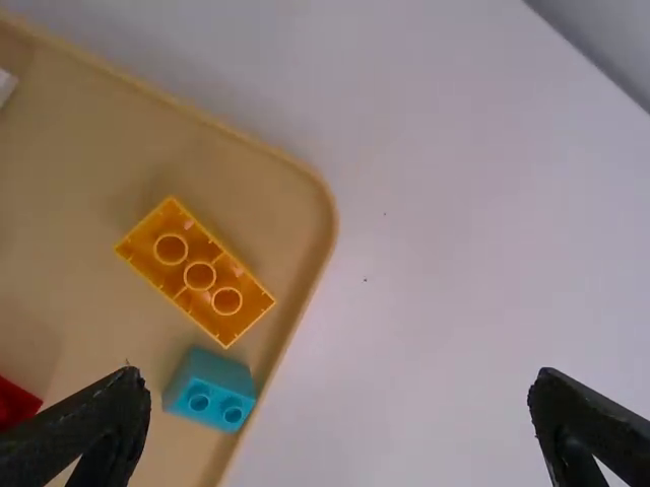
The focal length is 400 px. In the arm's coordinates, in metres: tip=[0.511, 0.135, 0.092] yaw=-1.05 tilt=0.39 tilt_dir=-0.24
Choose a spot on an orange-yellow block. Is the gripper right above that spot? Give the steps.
Orange-yellow block: at (198, 272)
Going straight down, the gripper lands at: (274, 278)
Error right in the image: about -0.036 m
Error up in the image: about 0.010 m
Image right, in the arm's axes = (cos(yaw), sin(yaw)) = (cos(-1.05), sin(-1.05)) = (0.498, -0.867)
Image up, in the arm's axes = (-sin(yaw), cos(yaw)) = (0.867, 0.498)
Move = error right * image right + error up * image up = -0.036 * (0.498, -0.867) + 0.010 * (0.867, 0.498) = (-0.009, 0.036) m
Target = tip + move = (0.511, 0.135) + (-0.009, 0.036) = (0.502, 0.171) m
Length of the move = sqrt((-0.009)^2 + 0.036^2) = 0.037 m
Lined up (within 0.02 m)? 0.037 >= 0.02, so no
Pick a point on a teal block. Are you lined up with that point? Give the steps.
Teal block: at (211, 388)
Going straight down, the gripper lands at: (274, 278)
Error right in the image: about -0.033 m
Error up in the image: about -0.041 m
Image right, in the arm's axes = (cos(yaw), sin(yaw)) = (cos(-1.05), sin(-1.05)) = (0.498, -0.867)
Image up, in the arm's axes = (-sin(yaw), cos(yaw)) = (0.867, 0.498)
Move = error right * image right + error up * image up = -0.033 * (0.498, -0.867) + (-0.041) * (0.867, 0.498) = (-0.052, 0.008) m
Target = tip + move = (0.511, 0.135) + (-0.052, 0.008) = (0.459, 0.143) m
Length of the move = sqrt((-0.052)^2 + 0.008^2) = 0.053 m
Lined up (within 0.02 m)? 0.053 >= 0.02, so no
